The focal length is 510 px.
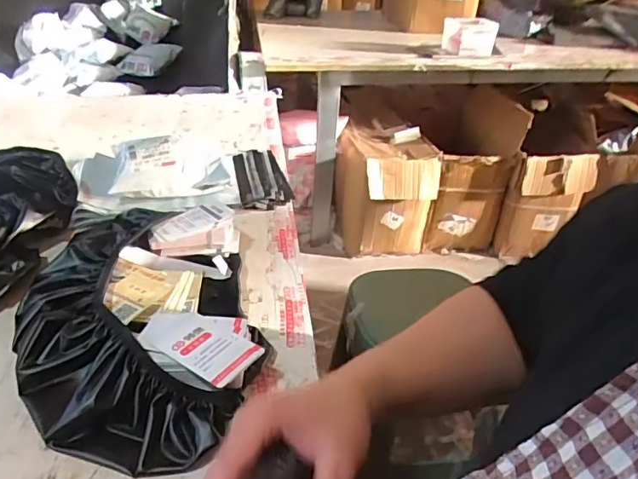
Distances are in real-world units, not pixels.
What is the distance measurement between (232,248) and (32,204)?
30.9 centimetres

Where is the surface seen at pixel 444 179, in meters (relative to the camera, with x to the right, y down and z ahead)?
(0.481, -0.232, 2.032)

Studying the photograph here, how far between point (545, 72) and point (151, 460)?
191.5 cm

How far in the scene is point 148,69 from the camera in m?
1.754

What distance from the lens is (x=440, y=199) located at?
2080mm

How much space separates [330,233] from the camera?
2305mm

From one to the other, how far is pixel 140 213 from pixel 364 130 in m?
1.666

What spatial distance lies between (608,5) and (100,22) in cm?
212.4

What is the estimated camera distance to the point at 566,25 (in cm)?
224.0

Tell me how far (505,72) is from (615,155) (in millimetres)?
548

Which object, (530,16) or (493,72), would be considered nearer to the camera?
(493,72)

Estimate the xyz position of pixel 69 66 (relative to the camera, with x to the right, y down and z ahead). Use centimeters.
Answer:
(-85.9, -59.4, 170.5)

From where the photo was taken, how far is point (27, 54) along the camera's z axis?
1.761 m

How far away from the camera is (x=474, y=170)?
6.655 feet

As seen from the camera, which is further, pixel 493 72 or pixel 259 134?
pixel 493 72

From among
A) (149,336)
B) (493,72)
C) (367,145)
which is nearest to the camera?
(149,336)

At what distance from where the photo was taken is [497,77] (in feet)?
6.450

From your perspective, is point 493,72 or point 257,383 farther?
point 493,72

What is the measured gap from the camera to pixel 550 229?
215.6 centimetres

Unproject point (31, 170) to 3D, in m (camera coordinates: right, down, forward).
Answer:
(-0.421, -0.101, 0.722)

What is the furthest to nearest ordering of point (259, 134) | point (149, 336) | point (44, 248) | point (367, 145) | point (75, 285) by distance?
point (367, 145) > point (259, 134) > point (44, 248) > point (75, 285) > point (149, 336)

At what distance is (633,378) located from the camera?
0.767ft

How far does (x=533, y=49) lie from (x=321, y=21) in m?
1.011
